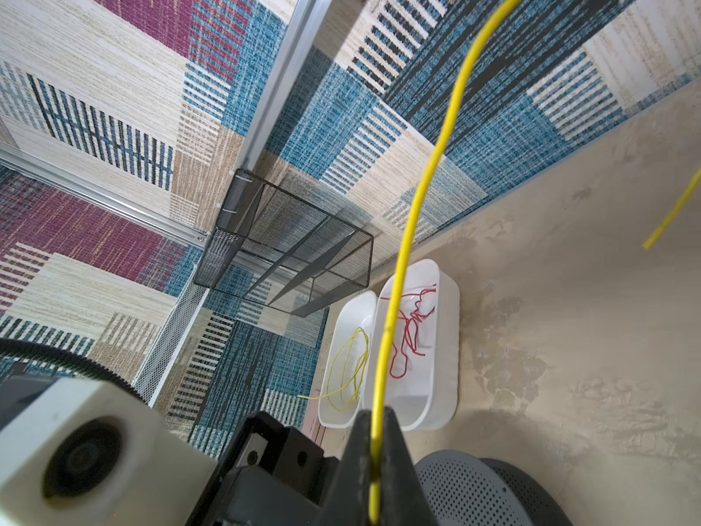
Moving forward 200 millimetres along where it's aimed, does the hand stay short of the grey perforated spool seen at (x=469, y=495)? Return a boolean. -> False
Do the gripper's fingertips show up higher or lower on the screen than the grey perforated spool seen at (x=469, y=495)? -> The gripper's fingertips are higher in the image.
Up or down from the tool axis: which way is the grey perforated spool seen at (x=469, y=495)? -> Shift down.
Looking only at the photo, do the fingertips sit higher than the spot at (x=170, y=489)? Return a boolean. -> True.
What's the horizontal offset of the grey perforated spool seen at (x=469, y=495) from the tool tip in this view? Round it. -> I'd say 9 centimetres right.
